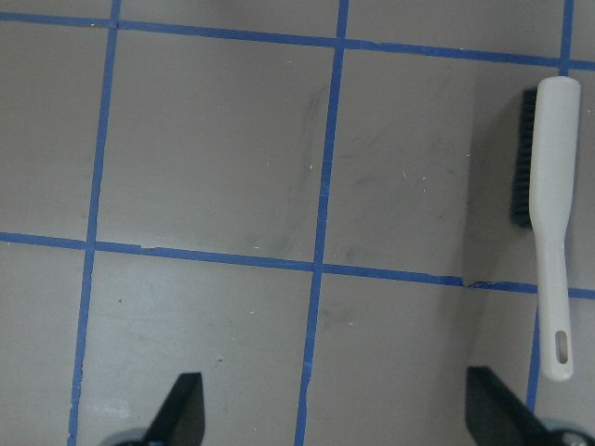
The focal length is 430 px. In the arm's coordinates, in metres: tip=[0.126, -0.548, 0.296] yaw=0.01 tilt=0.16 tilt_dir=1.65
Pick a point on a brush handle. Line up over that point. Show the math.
Brush handle: pixel (559, 93)
Spot straight below the gripper: (317, 293)
Offset right in the picture ≈ 0.227 m
Offset up in the picture ≈ 0.187 m
Picture right, in the arm's axes = (cos(yaw), sin(yaw)) = (cos(0.01), sin(0.01)) = (1.000, 0.010)
Picture up, in the arm's axes = (-sin(yaw), cos(yaw)) = (-0.010, 1.000)
Move = offset right * picture right + offset up * picture up = 0.227 * (1.000, 0.010) + 0.187 * (-0.010, 1.000) = (0.225, 0.189) m
New position = tip + move = (0.126, -0.548) + (0.225, 0.189) = (0.351, -0.359) m
Length of the move = sqrt(0.225^2 + 0.189^2) = 0.294 m
Already lined up (within 0.02 m)? 0.294 >= 0.02, so no
